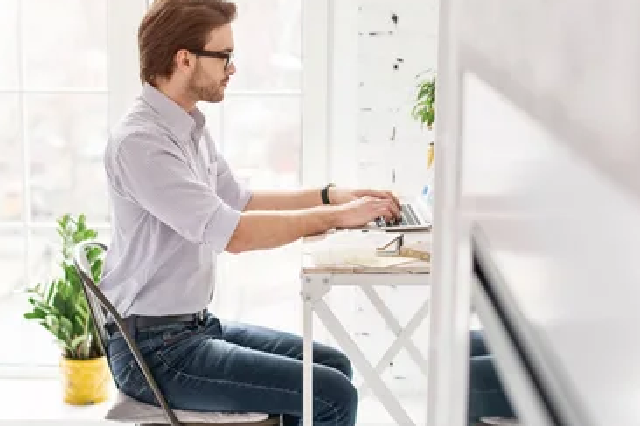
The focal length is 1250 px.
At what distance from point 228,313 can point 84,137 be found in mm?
750

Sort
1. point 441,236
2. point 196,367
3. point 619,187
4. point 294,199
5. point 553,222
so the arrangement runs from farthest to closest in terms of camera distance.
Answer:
1. point 294,199
2. point 196,367
3. point 441,236
4. point 553,222
5. point 619,187

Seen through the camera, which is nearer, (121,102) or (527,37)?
(527,37)

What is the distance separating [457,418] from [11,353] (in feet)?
12.2

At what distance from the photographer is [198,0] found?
293cm

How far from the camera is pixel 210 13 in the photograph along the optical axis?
2.93m

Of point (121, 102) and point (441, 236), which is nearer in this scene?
point (441, 236)

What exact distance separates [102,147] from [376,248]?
1.60m

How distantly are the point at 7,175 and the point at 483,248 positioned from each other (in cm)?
370

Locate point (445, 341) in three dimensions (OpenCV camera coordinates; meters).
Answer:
(0.08, 0.08, 0.77)

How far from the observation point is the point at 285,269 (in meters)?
4.10

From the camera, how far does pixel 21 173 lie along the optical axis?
4.09 m

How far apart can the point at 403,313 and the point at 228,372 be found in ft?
4.31

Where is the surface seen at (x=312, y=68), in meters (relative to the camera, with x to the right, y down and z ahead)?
(-0.03, -0.46, 3.98)

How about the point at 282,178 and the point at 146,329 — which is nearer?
the point at 146,329

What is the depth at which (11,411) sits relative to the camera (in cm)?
387

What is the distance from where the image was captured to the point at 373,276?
2.53m

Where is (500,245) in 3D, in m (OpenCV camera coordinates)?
(0.07, 0.01, 0.51)

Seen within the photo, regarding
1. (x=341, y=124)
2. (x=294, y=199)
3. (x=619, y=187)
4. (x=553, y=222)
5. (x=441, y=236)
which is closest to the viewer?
(x=619, y=187)

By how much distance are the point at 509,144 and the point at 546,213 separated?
10cm

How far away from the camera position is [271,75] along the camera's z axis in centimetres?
402

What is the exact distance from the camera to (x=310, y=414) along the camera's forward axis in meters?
2.66

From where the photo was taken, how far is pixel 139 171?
2763 millimetres
